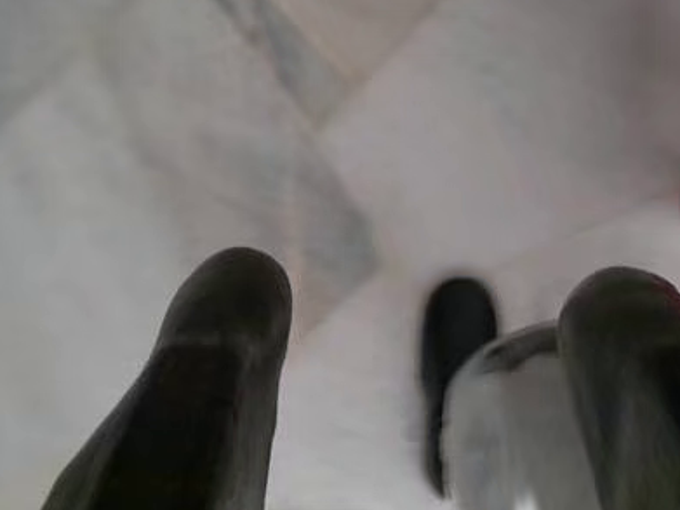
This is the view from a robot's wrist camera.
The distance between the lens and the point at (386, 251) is 25 in.
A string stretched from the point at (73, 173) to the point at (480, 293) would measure 15 in.
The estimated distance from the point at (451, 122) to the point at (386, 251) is 5 in.
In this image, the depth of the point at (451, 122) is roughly 25 in.
